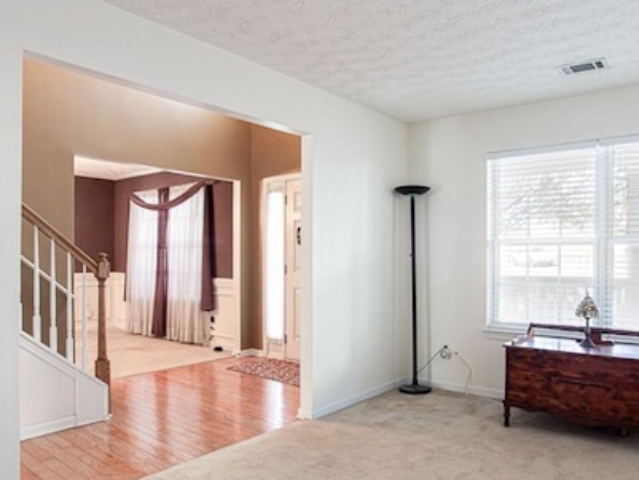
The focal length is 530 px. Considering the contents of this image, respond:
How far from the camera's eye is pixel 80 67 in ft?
8.81

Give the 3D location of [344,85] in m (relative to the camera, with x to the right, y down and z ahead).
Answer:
(0.20, -1.12, 3.87)

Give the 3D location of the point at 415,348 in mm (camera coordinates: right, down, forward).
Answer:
(852, 959, 4591)

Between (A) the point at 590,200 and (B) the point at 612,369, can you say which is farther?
(A) the point at 590,200

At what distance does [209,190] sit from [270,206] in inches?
45.8

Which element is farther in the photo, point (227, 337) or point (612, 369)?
point (227, 337)

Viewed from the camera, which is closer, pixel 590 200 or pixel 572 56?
pixel 572 56

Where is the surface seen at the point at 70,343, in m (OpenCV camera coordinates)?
(-1.77, 0.75, 4.04)

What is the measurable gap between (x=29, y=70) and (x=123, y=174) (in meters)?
3.83

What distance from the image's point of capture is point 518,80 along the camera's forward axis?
3593 mm

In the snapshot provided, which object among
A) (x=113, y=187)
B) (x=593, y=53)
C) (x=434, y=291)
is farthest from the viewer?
(x=113, y=187)

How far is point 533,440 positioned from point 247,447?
181cm

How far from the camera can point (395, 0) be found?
255cm

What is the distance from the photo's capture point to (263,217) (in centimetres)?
648

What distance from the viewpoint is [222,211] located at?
7016 millimetres

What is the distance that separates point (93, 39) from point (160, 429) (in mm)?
2518

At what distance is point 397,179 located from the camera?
4778mm

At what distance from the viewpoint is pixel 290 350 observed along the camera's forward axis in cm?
610

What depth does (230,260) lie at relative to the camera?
6.88m

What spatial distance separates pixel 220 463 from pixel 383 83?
2.70 meters

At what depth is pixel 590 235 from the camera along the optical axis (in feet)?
12.4

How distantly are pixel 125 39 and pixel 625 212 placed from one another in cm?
339

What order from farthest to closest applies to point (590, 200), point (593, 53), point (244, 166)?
point (244, 166) > point (590, 200) > point (593, 53)
